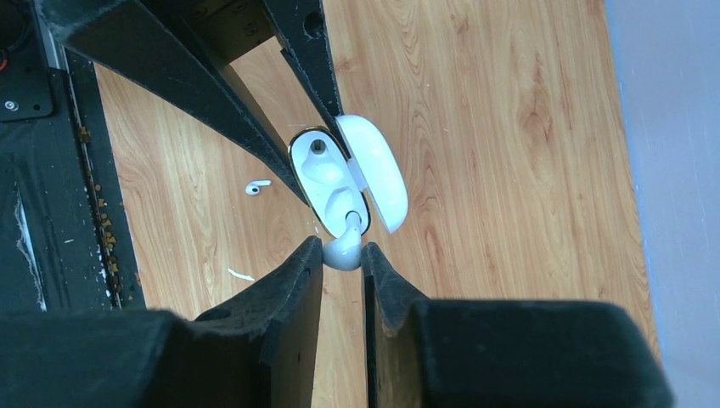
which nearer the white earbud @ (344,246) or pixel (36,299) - The white earbud @ (344,246)
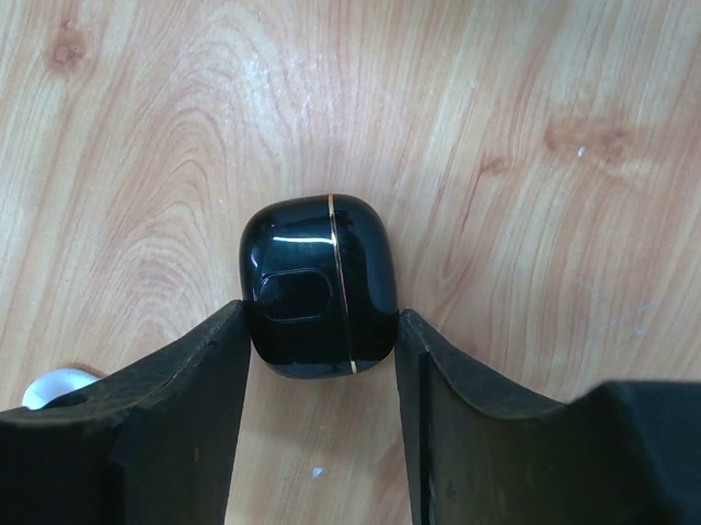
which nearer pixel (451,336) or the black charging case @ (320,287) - The black charging case @ (320,287)
